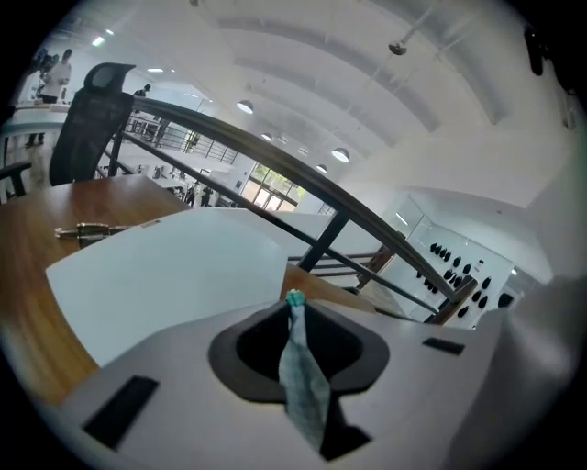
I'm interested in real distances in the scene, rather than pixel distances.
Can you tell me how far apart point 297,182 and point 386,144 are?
15.701 ft

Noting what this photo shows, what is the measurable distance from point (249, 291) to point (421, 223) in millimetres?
4708

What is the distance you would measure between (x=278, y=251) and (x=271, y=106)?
21.337ft

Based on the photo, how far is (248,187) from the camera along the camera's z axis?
7369mm

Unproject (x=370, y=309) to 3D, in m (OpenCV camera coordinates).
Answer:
(0.272, 0.275, 0.418)

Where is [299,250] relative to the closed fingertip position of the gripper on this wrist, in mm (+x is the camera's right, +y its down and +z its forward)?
(82, 229, 2146)

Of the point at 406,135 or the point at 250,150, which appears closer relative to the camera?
the point at 250,150

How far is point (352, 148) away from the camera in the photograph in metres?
4.74

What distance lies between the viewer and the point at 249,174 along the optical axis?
7.13 meters

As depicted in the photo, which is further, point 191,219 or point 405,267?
point 405,267

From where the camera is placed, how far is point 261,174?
722.7 cm

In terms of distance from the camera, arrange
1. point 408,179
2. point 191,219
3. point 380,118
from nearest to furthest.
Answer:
1. point 191,219
2. point 408,179
3. point 380,118

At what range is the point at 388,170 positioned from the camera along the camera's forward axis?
311.7 cm

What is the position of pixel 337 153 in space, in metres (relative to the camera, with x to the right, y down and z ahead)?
(1.191, -2.152, 3.333)

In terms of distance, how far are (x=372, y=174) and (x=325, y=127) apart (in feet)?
8.50

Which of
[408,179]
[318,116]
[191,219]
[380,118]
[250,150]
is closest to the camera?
[191,219]

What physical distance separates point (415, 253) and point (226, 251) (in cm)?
81.9

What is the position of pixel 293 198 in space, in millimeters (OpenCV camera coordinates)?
(-2, -1949, 7643)

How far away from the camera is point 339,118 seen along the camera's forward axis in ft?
11.56

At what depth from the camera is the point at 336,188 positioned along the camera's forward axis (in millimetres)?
484

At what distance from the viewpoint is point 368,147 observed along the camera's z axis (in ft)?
13.48

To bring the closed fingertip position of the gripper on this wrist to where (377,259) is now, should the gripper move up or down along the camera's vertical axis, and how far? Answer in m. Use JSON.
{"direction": "down", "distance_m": 0.436}

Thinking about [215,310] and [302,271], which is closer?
[215,310]

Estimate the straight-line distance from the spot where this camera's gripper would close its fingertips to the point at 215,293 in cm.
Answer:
11.3

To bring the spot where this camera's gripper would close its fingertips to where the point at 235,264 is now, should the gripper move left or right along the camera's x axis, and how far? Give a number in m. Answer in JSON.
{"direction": "left", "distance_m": 0.104}

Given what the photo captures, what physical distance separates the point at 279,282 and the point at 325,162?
684.7 cm

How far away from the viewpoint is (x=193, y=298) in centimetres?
12.5
